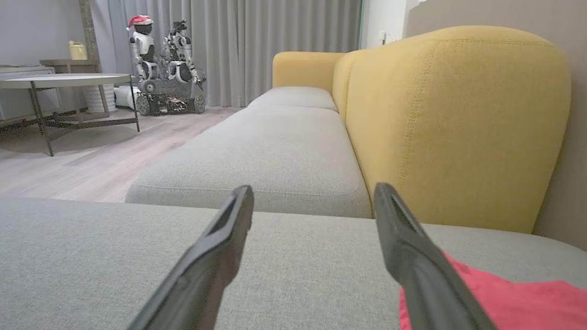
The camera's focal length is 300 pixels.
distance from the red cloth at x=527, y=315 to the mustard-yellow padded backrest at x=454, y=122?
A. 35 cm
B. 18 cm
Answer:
A
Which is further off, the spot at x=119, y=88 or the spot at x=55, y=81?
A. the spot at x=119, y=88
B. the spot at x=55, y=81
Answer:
A
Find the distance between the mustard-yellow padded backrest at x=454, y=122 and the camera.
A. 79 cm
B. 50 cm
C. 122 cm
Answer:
B
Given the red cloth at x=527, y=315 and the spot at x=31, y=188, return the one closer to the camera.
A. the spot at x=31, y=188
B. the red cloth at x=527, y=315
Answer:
B
